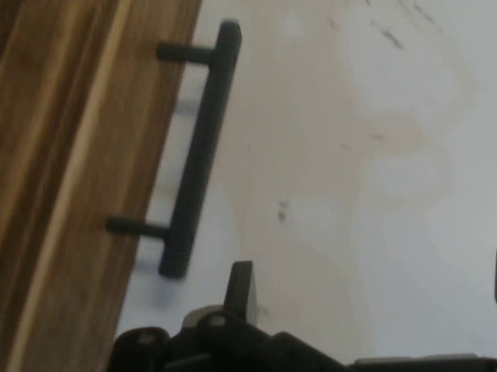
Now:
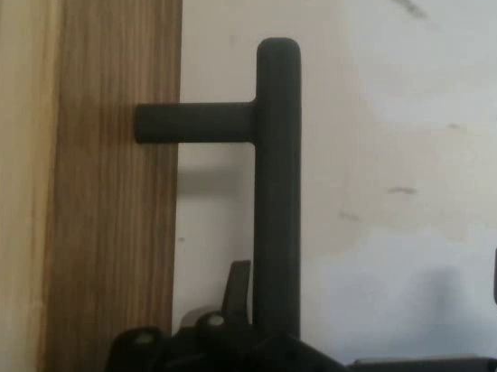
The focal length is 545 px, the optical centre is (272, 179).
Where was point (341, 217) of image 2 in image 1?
[341, 148]
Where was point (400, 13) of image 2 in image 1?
[393, 46]
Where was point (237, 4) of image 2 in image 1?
[302, 29]
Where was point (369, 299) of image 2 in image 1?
[350, 194]
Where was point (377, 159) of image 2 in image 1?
[367, 120]
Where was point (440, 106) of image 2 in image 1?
[407, 98]
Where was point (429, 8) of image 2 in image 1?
[409, 46]
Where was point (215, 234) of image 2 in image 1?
[268, 148]
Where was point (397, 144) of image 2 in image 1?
[380, 114]
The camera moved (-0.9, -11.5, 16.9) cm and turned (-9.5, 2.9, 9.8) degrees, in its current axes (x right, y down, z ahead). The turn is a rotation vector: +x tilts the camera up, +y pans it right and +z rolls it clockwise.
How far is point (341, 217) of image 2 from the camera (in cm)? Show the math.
Same point in image 1: (341, 148)
Lens distortion: small
Without the rotation = (341, 148) rotated by (9.5, -2.9, -9.8) degrees = (300, 47)
Disparity in y = 47 − 217 = -170 px
Pixels from centre = 47 − 179 = -132 px
Depth = (focal length × move down − pixels from centre × move ahead) ÷ disparity = (545 × (-11.5) − (-132) × 16.9) ÷ (-170) = (-6267.5 − (-2230.8)) ÷ (-170) = -4036.7 ÷ (-170) = 23.7 cm
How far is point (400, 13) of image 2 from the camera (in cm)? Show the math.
Same point in image 1: (393, 46)
Lens distortion: small
Without the rotation = (393, 46) rotated by (9.5, -2.9, -9.8) degrees = (337, -70)
Disparity in y = -70 − 13 = -83 px
Pixels from centre = -70 − 179 = -249 px
Depth = (focal length × move down − pixels from centre × move ahead) ÷ disparity = (545 × (-11.5) − (-249) × 16.9) ÷ (-83) = (-6267.5 − (-4208.1)) ÷ (-83) = -2059.4 ÷ (-83) = 24.8 cm
